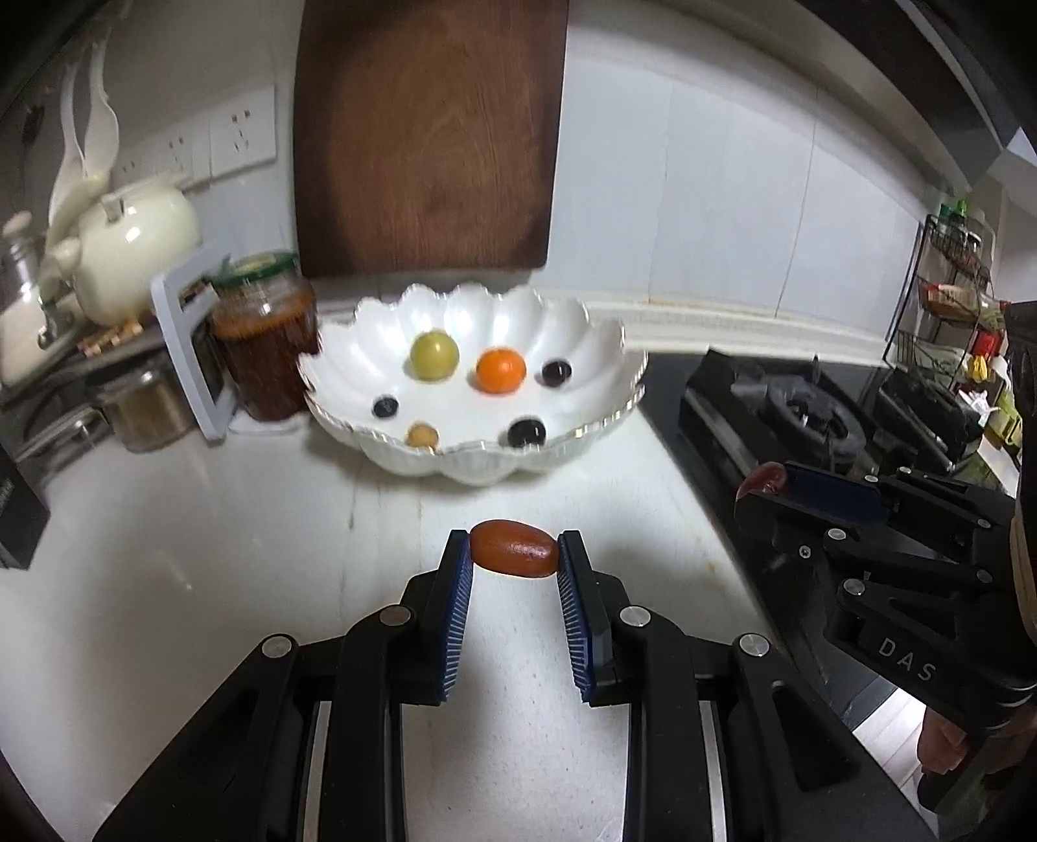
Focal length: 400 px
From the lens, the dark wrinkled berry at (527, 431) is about 12 inches away.
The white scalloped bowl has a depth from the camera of 14 inches.
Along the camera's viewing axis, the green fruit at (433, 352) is 14 inches out.
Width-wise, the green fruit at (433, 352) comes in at 2 inches.
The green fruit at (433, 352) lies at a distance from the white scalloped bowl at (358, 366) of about 3 inches.
